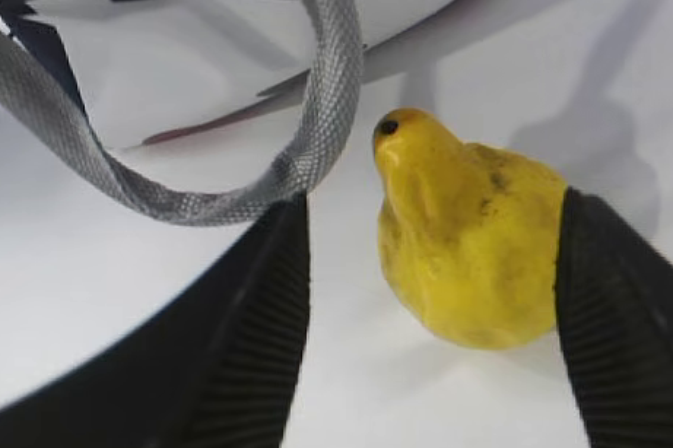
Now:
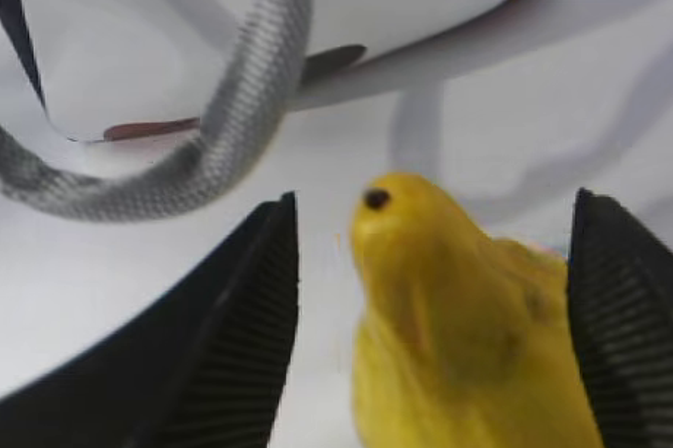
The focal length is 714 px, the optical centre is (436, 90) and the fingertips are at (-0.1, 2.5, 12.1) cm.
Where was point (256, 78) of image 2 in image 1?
[329, 108]
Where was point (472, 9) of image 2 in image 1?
out of view
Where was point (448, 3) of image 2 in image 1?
out of view
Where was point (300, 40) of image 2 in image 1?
[356, 76]
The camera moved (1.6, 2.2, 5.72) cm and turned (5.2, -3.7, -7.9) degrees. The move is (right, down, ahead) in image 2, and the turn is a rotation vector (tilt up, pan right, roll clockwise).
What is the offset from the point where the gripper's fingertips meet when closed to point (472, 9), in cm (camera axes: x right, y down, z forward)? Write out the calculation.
Match in image 1: out of view, so can't triangulate
Estimated depth ~ 27.9 cm
Right of the camera = (x - centre x) * depth / focal length = (472 - 436) * 27.9 / 714 = 1.4 cm
Down from the camera = (y - centre y) * depth / focal length = (9 - 90) * 27.9 / 714 = -3.2 cm
From the fingertips = (right, down, depth) - fingertips = (1.4, -3.2, 27.9) - (-0.1, 2.5, 12.1) = (1.5, -5.7, 15.8) cm
Between the fingers? no
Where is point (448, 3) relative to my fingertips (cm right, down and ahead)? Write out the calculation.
Match in image 1: out of view, so can't triangulate
Estimated depth ~ 26.9 cm
Right of the camera = (x - centre x) * depth / focal length = (448 - 436) * 26.9 / 714 = 0.5 cm
Down from the camera = (y - centre y) * depth / focal length = (3 - 90) * 26.9 / 714 = -3.3 cm
From the fingertips = (right, down, depth) - fingertips = (0.5, -3.3, 26.9) - (-0.1, 2.5, 12.1) = (0.6, -5.8, 14.8) cm
Between the fingers? no
